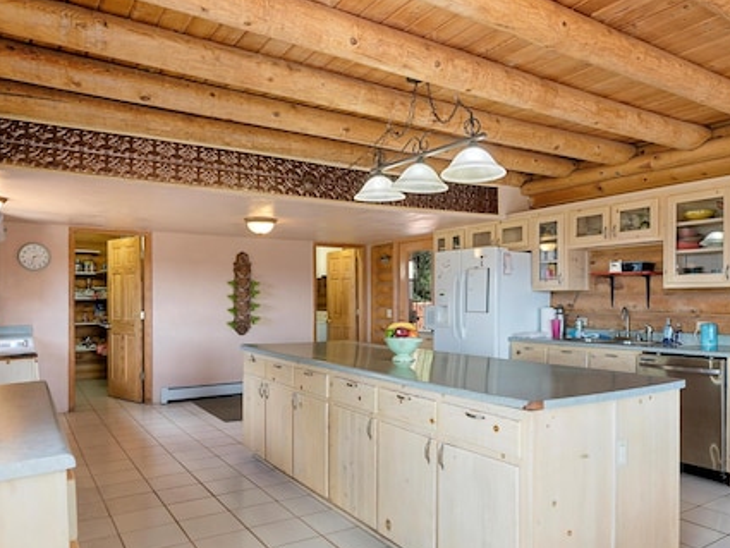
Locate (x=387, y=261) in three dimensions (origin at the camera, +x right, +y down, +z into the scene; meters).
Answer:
(0.34, -0.17, 8.52)

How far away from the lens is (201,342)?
7536 mm

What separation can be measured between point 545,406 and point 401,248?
611 cm

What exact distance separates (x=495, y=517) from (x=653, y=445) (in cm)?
87

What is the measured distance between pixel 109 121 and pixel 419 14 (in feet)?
7.00

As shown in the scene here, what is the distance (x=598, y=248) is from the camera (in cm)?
539

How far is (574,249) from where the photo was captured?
5479 mm

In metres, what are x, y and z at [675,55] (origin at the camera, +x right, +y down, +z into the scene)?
(1.73, -1.21, 3.21)

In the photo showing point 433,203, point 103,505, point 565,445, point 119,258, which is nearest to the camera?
point 565,445

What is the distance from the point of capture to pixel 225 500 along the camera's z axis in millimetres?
3705

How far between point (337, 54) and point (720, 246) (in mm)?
3205

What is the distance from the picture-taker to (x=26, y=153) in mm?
3783

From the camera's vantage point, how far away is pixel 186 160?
14.1 ft

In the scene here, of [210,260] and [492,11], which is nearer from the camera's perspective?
[492,11]

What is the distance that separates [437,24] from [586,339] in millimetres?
3406

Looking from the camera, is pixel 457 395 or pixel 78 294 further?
pixel 78 294

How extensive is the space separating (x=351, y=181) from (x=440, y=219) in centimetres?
143

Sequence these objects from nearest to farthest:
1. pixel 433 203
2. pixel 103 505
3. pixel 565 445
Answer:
pixel 565 445 < pixel 103 505 < pixel 433 203

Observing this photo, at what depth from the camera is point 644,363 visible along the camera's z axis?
4.32 metres

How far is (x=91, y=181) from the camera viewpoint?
13.7 feet

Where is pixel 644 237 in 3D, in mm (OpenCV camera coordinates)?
(2318, -296, 4748)

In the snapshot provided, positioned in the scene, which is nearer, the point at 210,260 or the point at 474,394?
the point at 474,394

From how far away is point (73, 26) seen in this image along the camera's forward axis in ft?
8.89
